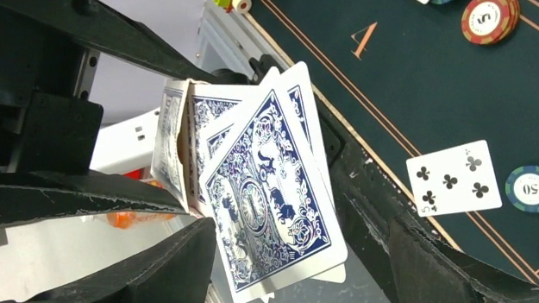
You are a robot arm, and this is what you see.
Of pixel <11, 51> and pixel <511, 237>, pixel <11, 51> is higher.
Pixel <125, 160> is 22.3 cm above the table.
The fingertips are 26.0 cm off the table.
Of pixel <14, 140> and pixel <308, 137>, pixel <308, 137> is lower.
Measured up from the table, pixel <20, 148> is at 33.5 cm.
